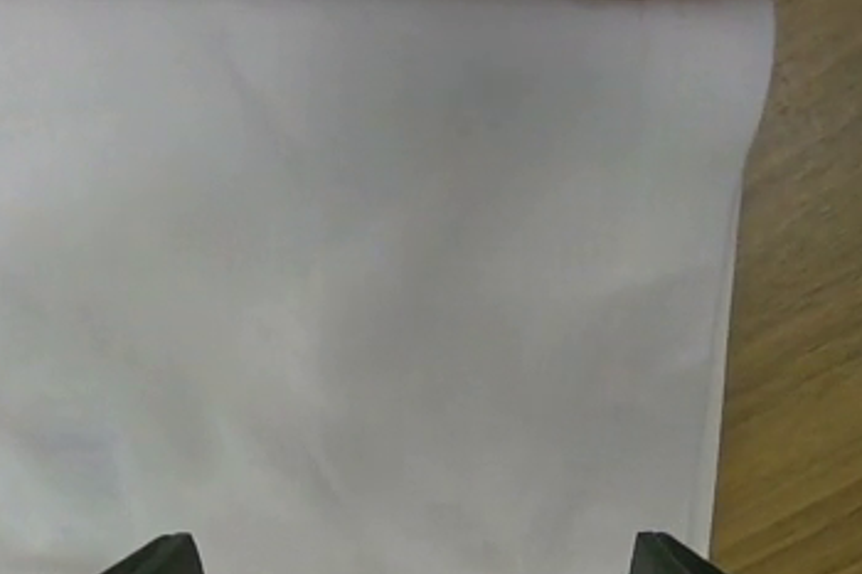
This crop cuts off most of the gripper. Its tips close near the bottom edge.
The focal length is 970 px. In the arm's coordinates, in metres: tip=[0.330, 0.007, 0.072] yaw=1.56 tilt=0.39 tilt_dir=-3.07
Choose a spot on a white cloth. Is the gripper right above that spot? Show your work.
White cloth: at (331, 282)
Where the gripper would land: (428, 394)
Gap right in the picture ≈ -0.019 m
Gap up in the picture ≈ 0.024 m
Picture right, in the arm's axes = (cos(yaw), sin(yaw)) = (cos(1.56), sin(1.56)) = (0.011, 1.000)
Picture up, in the arm's axes = (-sin(yaw), cos(yaw)) = (-1.000, 0.011)
Move = gap right × picture right + gap up × picture up = -0.019 × (0.011, 1.000) + 0.024 × (-1.000, 0.011) = (-0.024, -0.019) m
New position = tip + move = (0.330, 0.007) + (-0.024, -0.019) = (0.306, -0.012) m
Length of the move = √((-0.024)² + (-0.019)²) = 0.031 m
Lined up (within 0.02 m)? 0.031 ≥ 0.02, so no
